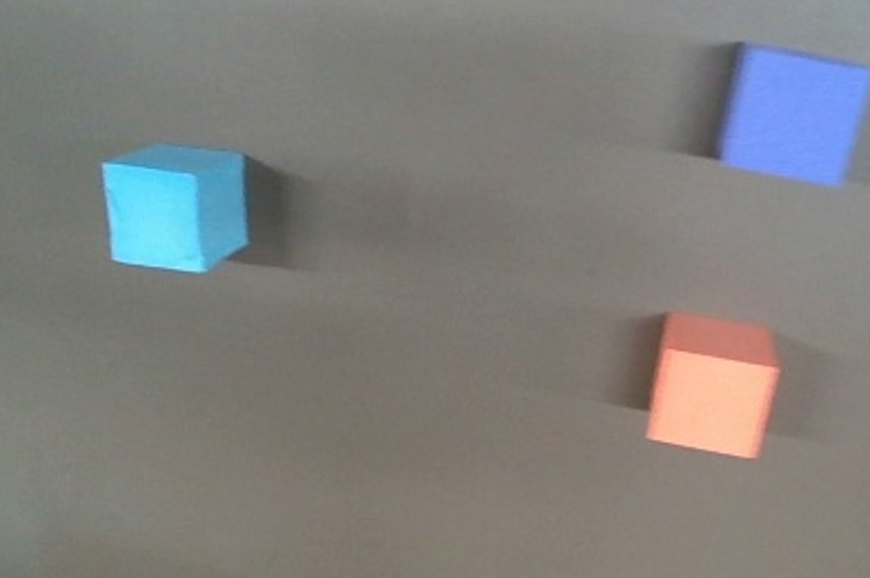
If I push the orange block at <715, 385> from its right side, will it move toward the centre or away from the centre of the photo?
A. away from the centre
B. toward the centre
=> B. toward the centre
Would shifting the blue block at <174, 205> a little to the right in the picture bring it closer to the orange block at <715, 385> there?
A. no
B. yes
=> B. yes
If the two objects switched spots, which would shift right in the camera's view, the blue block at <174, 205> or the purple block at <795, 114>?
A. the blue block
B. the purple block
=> A. the blue block
